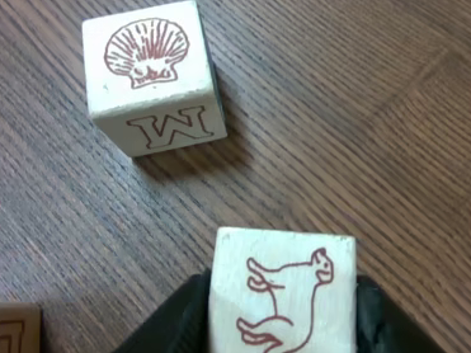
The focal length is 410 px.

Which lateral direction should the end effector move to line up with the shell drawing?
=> left
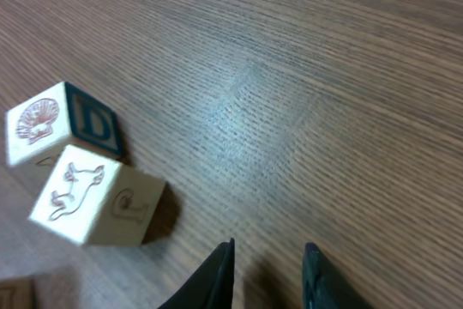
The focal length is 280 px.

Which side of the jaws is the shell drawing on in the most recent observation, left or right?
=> left
